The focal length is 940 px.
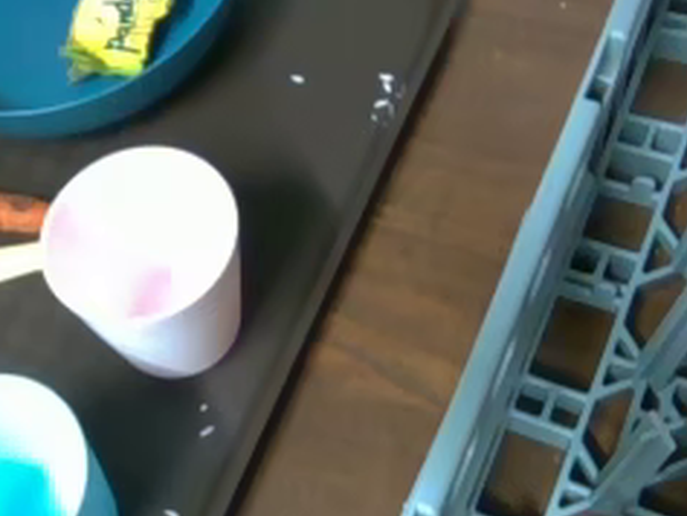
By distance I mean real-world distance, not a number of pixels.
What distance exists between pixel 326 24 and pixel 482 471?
25.2 centimetres

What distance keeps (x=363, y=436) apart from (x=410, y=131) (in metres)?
0.155

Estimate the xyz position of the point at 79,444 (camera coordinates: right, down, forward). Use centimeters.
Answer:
(-9.3, 6.6, 31.9)

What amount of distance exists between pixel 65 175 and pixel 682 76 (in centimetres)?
29.3

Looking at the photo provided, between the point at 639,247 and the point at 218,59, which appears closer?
the point at 639,247

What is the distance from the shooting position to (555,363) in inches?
15.92

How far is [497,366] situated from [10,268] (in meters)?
0.245

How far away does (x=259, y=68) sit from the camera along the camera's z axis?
0.494 meters

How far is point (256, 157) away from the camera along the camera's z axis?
0.467 metres

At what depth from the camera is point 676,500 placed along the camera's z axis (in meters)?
0.373

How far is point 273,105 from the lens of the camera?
18.96 inches

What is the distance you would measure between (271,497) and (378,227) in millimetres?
136

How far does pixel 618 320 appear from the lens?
40.2 centimetres

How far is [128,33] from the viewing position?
1.570ft

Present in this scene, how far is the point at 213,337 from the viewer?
15.16 inches

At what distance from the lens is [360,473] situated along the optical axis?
0.392 metres

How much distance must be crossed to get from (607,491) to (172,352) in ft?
0.552

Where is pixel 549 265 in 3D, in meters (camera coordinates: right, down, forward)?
(0.071, 0.004, 0.358)

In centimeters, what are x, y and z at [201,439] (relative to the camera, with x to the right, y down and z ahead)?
(-6.1, 7.8, 39.9)
